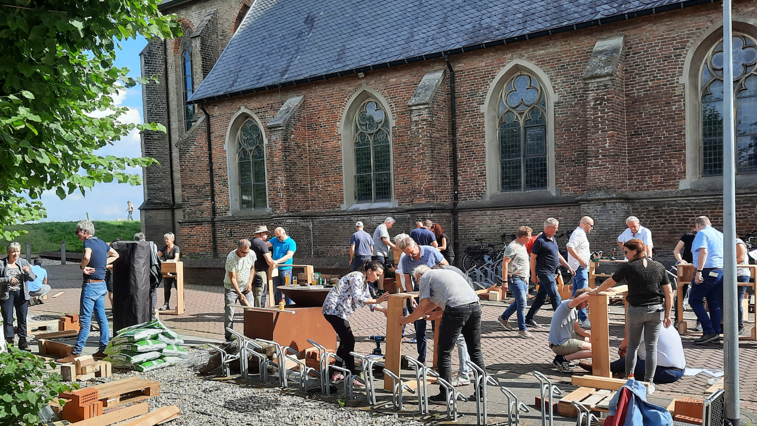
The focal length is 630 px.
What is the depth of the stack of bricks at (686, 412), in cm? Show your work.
Endpoints: (672, 411), (703, 411)
Actual span: about 28.4 cm
Span in pixels = 703 - 672 = 31 px
Distance = focal length * actual span / span in pixels = 630 * 28.4 / 31 = 577.2 cm
